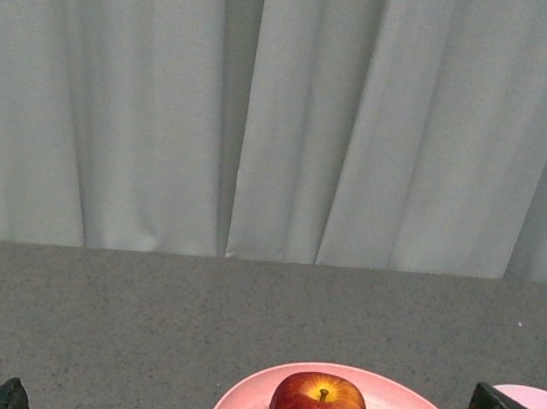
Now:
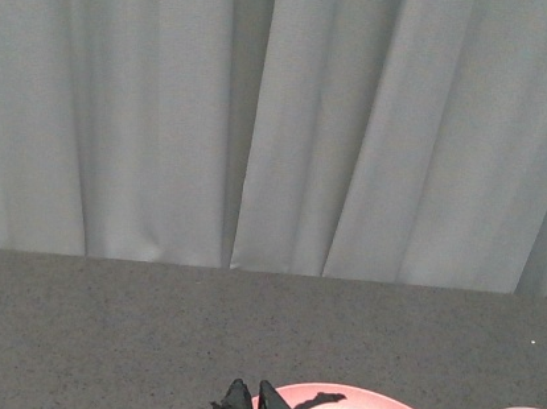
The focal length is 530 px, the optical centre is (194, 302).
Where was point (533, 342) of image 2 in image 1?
[520, 324]
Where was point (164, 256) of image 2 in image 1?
[161, 246]
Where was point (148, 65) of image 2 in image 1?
[143, 58]
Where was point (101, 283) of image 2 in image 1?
[99, 272]
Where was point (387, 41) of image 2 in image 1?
[375, 33]
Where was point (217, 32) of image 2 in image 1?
[210, 25]
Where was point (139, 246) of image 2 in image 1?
[136, 236]
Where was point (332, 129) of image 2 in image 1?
[323, 120]
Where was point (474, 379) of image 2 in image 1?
[463, 359]
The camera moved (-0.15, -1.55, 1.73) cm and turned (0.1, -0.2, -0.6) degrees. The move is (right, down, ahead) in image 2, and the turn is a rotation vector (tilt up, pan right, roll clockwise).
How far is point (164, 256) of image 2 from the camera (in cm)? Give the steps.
Same point in image 1: (161, 246)
Lens distortion: small
Corrected for the turn = (161, 246) rotated by (-0.1, 0.2, 0.6) degrees = (163, 247)
Parallax in y = 247 - 256 = -9 px, too small to triangulate
Depth ~ 73.6 cm
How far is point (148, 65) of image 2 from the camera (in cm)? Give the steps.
Same point in image 1: (143, 58)
Lens distortion: small
Corrected for the turn = (143, 58) rotated by (-0.1, 0.2, 0.6) degrees = (147, 59)
Parallax in y = 59 - 65 = -6 px, too small to triangulate
Depth ~ 60.0 cm
